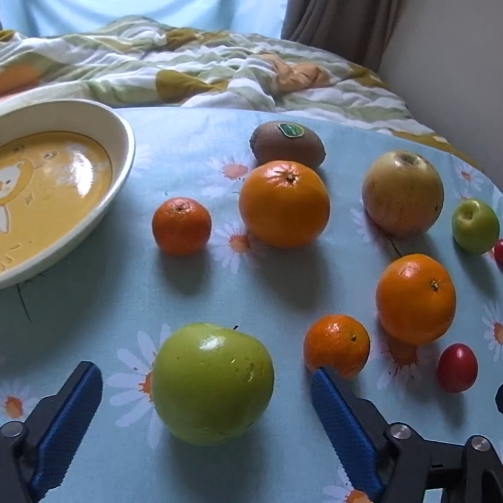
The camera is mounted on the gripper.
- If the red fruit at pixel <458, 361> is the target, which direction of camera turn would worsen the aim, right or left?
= left
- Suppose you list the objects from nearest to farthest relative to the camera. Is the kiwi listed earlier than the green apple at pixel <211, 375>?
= no
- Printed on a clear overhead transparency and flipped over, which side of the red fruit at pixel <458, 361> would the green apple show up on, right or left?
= right
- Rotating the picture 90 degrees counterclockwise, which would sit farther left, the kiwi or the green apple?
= the kiwi
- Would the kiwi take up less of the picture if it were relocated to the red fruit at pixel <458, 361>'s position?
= no
